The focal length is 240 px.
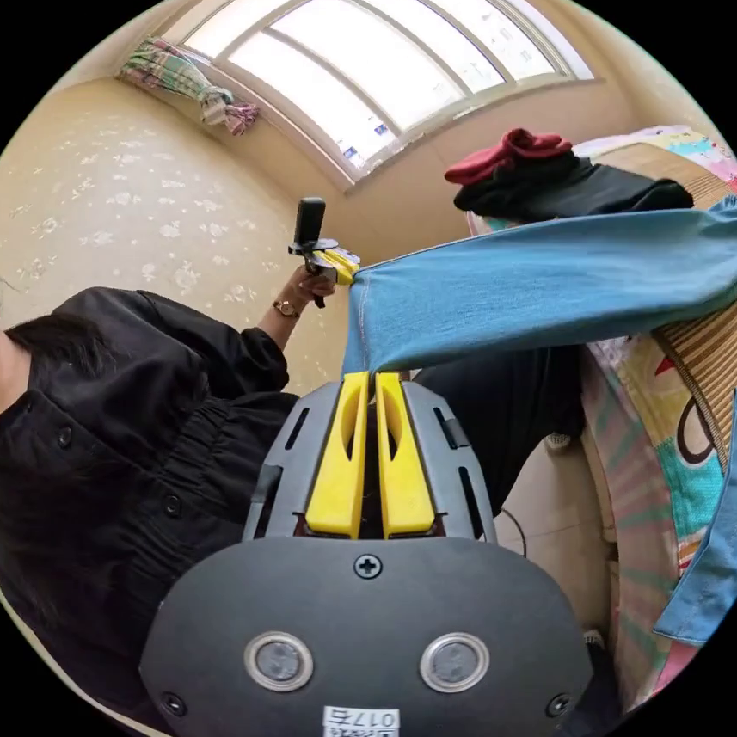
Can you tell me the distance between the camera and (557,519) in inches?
20.24

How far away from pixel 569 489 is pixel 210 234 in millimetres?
1490

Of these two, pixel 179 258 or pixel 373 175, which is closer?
pixel 179 258

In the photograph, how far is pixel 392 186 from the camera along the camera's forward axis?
1158 mm

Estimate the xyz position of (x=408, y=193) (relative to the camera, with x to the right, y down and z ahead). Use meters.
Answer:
(0.234, -1.017, 1.172)

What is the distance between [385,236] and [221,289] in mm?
1113

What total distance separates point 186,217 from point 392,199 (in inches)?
42.97

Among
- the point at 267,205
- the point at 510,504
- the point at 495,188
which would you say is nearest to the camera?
the point at 495,188

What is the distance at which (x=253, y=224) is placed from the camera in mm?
878

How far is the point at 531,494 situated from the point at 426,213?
1.497 meters

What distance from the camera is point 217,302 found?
601 mm

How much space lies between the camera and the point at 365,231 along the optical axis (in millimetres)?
1391

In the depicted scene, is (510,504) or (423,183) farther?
(423,183)

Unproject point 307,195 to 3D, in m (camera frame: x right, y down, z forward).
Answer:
(-0.370, -1.067, 1.236)

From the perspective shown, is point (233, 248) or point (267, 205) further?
point (267, 205)

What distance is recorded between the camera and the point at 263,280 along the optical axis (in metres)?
0.801

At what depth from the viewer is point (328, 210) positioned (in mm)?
1306

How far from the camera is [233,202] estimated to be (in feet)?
2.706

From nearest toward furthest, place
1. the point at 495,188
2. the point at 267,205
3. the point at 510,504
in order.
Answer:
1. the point at 495,188
2. the point at 510,504
3. the point at 267,205

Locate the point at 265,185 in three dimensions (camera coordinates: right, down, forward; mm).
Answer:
(-585, -1061, 1077)

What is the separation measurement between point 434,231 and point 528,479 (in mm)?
1391

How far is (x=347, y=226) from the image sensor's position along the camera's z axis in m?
1.377
